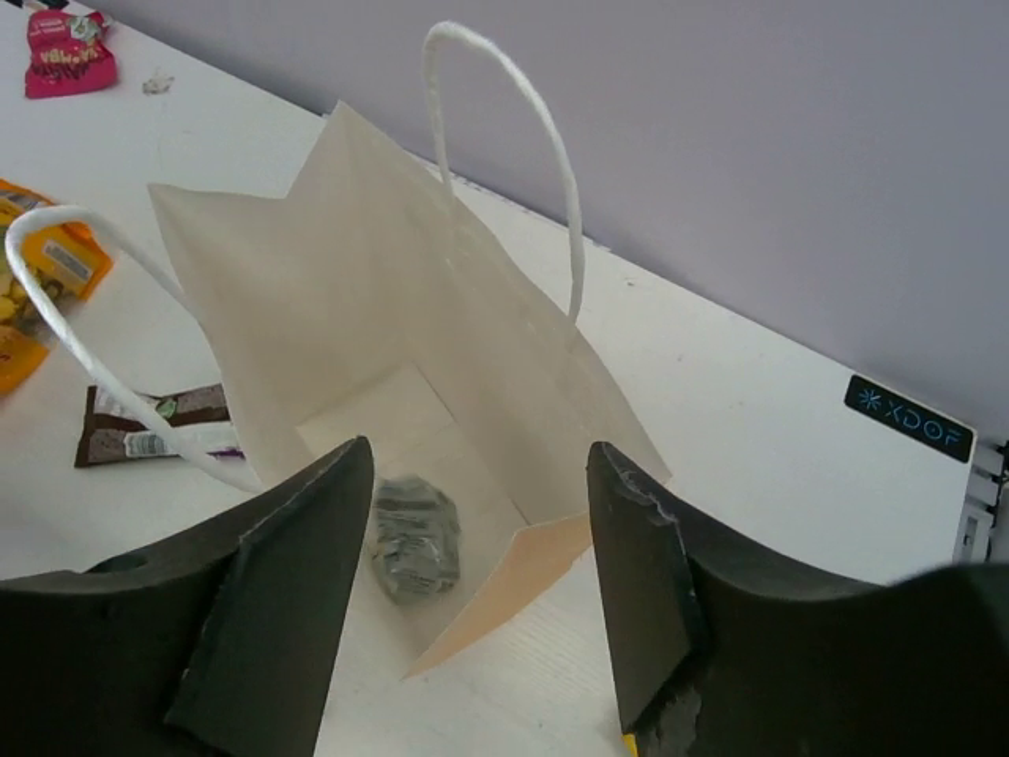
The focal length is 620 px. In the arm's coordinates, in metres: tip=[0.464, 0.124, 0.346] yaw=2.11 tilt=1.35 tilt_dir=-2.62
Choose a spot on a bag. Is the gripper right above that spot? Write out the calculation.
Bag: pixel (358, 306)
Spot straight below the gripper: (466, 613)
Error right in the image ≈ -0.078 m
Error up in the image ≈ 0.174 m
Image right, in the arm's axes = (cos(yaw), sin(yaw)) = (cos(2.11), sin(2.11)) = (-0.513, 0.858)
Image up, in the arm's axes = (-sin(yaw), cos(yaw)) = (-0.858, -0.513)
Move = error right * image right + error up * image up = -0.078 * (-0.513, 0.858) + 0.174 * (-0.858, -0.513) = (-0.109, -0.156) m
New position = tip + move = (0.464, 0.124) + (-0.109, -0.156) = (0.355, -0.032) m
Distance to move = sqrt((-0.109)^2 + (-0.156)^2) = 0.190 m
Lined up (within 0.02 m)? 0.190 >= 0.02, so no
